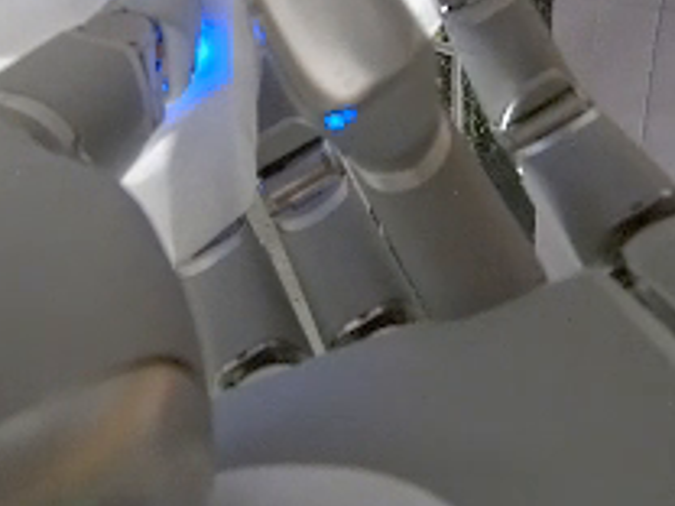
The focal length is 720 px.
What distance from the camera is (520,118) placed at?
0.407 ft

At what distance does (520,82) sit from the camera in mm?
126

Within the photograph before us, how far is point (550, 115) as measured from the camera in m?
0.121

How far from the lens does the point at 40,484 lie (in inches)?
1.83
